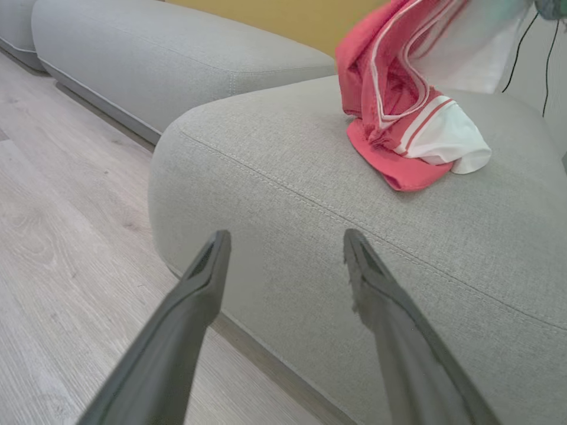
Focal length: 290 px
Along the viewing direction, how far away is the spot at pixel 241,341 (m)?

Approx. 0.513 m.

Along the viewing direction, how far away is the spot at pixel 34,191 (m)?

Approx. 0.722 m.

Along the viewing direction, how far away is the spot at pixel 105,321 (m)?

Approx. 0.503 m.

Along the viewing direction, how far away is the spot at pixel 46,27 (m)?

Approx. 1.049 m.

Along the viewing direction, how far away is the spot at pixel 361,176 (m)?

Approx. 0.305 m.

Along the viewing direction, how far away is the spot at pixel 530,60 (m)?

Approx. 1.048 m.

